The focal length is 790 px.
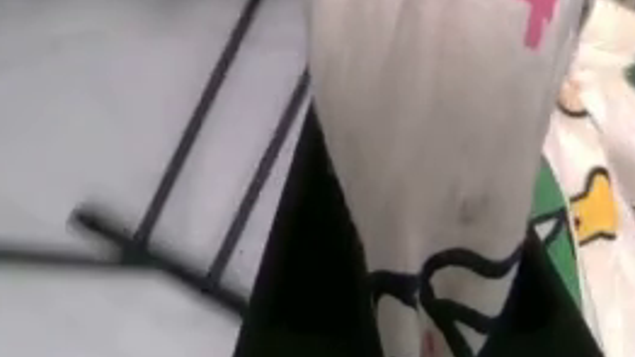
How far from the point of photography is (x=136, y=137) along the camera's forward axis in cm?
131.0

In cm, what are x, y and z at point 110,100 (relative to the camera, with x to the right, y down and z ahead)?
(-35.6, -13.5, 133.9)

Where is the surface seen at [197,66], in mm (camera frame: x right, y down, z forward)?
(-199, -187, 1296)

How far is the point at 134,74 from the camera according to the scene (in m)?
1.332

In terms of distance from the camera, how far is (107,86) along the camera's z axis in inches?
52.99

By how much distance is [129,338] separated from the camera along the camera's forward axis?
4.109ft

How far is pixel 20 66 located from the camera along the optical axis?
141.2cm

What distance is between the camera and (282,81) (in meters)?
1.238

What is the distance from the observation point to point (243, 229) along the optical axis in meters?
1.213

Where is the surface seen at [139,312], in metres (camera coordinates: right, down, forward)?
(-0.280, 0.207, 1.256)

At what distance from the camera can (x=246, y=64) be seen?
1262 mm

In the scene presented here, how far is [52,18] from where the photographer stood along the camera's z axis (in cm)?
140.8
